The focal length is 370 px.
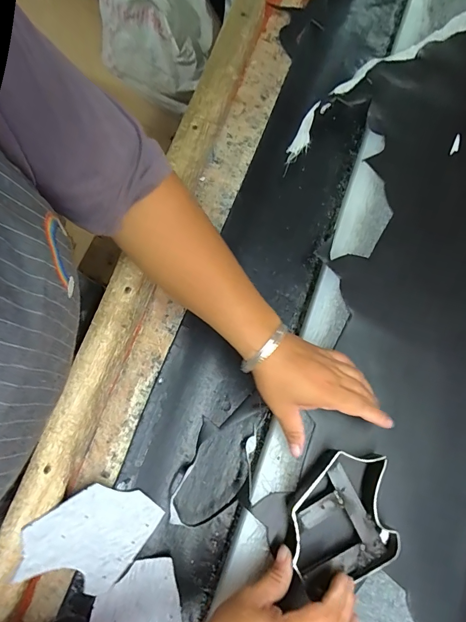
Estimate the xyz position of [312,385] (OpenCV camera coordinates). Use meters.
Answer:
(0.077, 0.073, 0.346)

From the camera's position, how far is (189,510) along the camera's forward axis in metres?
0.404

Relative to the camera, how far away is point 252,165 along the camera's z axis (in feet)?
1.687

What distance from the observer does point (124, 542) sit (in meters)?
0.375

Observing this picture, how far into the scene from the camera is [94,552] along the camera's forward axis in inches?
14.39

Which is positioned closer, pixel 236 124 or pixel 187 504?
pixel 187 504

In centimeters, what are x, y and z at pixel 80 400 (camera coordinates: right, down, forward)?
(-16.0, 9.7, 38.5)

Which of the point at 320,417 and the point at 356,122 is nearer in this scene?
the point at 320,417

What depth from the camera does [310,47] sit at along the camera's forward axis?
573mm

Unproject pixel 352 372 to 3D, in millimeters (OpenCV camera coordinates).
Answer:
(128, 67, 383)

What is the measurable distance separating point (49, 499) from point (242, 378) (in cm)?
24.0

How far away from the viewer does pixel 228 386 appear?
0.447 metres

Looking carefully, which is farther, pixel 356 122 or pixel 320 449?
pixel 356 122

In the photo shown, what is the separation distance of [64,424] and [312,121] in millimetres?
521

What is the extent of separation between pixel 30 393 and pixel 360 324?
13.96 inches

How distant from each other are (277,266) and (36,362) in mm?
324

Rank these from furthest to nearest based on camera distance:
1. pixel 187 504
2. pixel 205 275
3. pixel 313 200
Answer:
pixel 313 200 → pixel 187 504 → pixel 205 275

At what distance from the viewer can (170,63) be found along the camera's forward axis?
4.357ft

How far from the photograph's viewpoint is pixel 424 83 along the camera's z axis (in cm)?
54.2

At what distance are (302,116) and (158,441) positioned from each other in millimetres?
497

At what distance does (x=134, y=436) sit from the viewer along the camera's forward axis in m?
0.403

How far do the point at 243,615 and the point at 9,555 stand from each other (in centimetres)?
22.6

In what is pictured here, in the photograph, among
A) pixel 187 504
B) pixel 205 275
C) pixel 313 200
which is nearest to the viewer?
pixel 205 275
